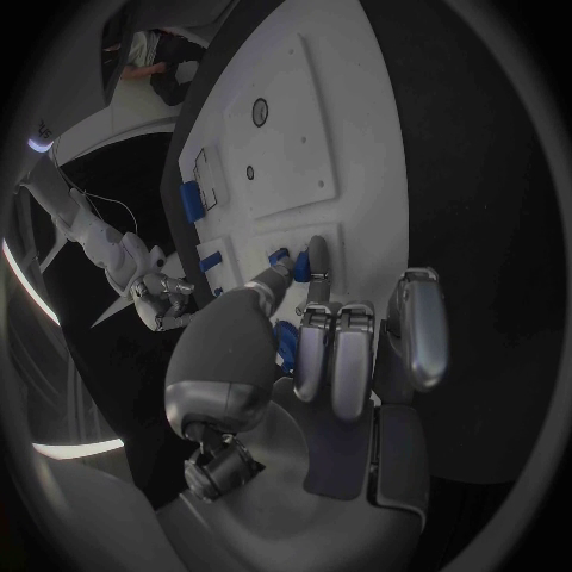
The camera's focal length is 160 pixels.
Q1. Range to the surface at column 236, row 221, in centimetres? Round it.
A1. 21

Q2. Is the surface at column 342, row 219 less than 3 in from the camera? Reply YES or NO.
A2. NO

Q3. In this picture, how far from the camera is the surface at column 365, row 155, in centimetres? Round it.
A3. 9

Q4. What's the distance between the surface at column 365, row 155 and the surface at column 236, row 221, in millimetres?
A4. 176

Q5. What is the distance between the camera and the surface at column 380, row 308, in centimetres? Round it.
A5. 12

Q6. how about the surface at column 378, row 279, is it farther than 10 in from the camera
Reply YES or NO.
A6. NO

